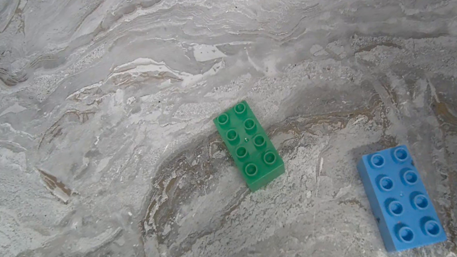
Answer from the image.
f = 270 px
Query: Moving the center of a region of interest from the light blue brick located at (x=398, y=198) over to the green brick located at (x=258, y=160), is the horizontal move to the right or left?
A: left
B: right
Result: A
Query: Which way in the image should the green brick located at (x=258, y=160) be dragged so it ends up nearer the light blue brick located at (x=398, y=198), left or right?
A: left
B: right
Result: B
